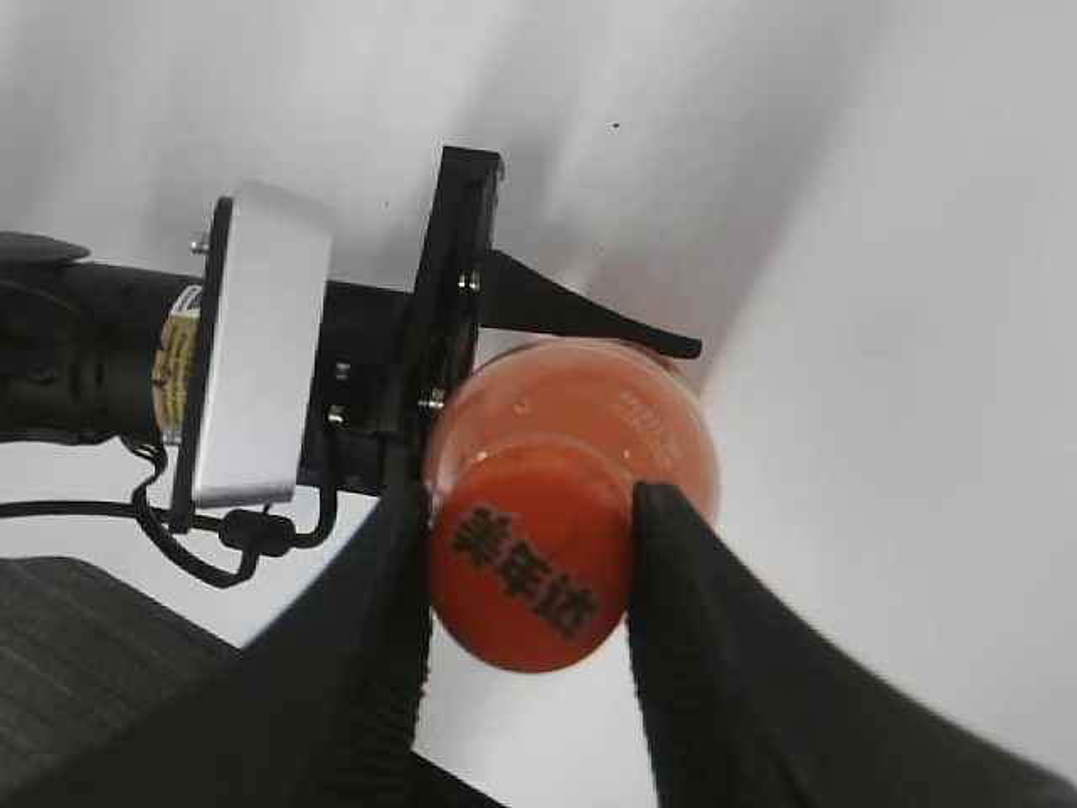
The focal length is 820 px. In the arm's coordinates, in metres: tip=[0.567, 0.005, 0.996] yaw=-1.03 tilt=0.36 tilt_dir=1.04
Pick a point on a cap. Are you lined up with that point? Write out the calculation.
Cap: at (530, 574)
Spot straight below the gripper: (534, 545)
Error right in the picture ≈ 0.001 m
Error up in the picture ≈ 0.000 m
Picture right, in the arm's axes = (cos(yaw), sin(yaw)) = (cos(-1.03), sin(-1.03)) = (0.515, -0.857)
Picture up, in the arm's axes = (-sin(yaw), cos(yaw)) = (0.857, 0.515)
Move = error right * picture right + error up * picture up = 0.001 * (0.515, -0.857) + 0.000 * (0.857, 0.515) = (0.001, -0.001) m
New position = tip + move = (0.567, 0.005) + (0.001, -0.001) = (0.568, 0.004) m
Length of the move = sqrt(0.001^2 + (-0.001)^2) = 0.001 m
Lined up (within 0.02 m)? 0.001 < 0.02, so yes
